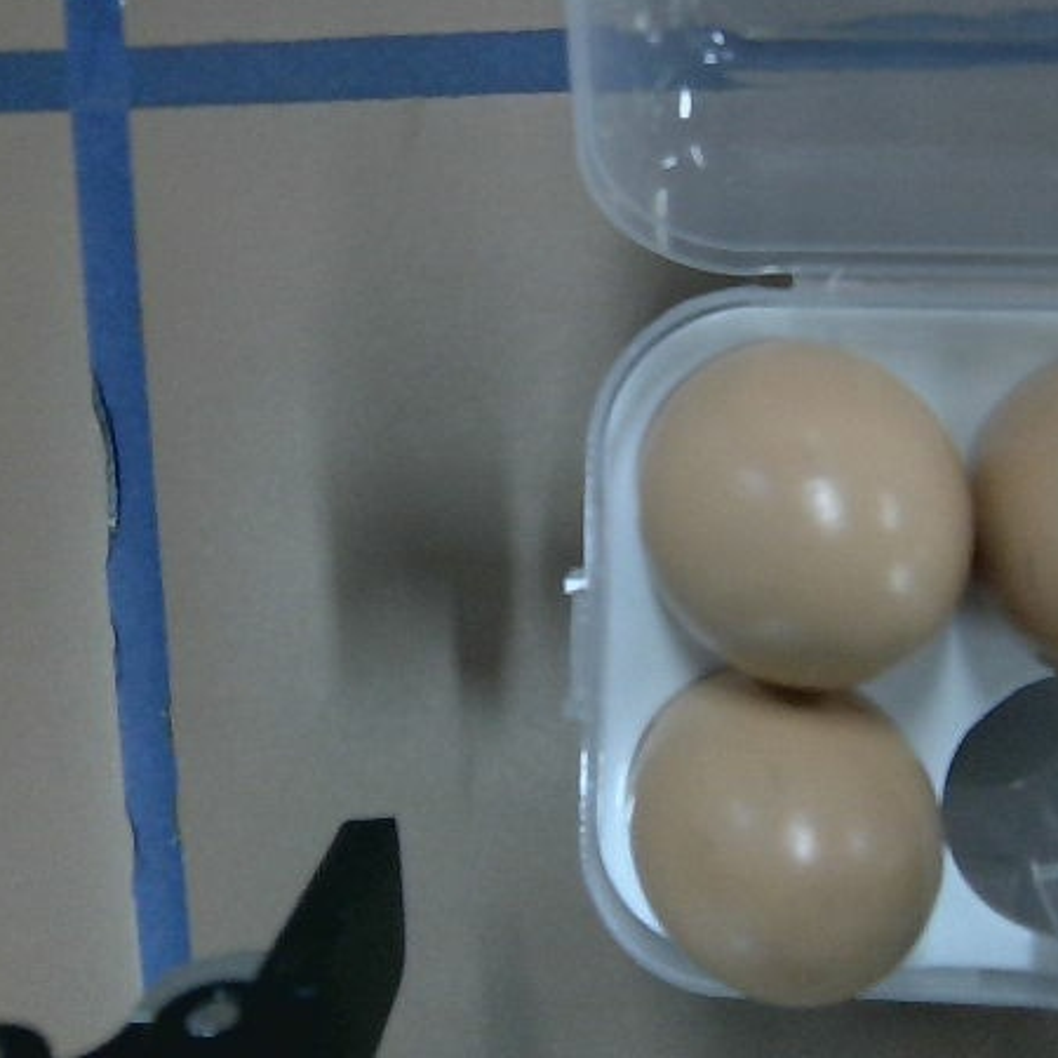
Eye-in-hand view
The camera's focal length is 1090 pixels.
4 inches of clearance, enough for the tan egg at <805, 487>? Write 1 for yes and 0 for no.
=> 1
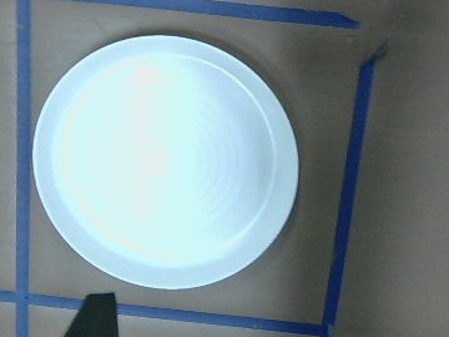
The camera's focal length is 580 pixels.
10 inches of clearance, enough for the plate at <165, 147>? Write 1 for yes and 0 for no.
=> 1
